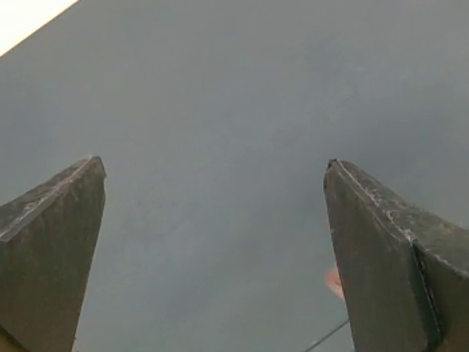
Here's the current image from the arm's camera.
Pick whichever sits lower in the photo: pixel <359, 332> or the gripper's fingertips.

pixel <359, 332>

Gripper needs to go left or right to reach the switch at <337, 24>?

right

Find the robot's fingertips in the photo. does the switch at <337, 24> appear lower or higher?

higher

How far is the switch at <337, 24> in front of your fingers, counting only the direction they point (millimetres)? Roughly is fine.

173 mm

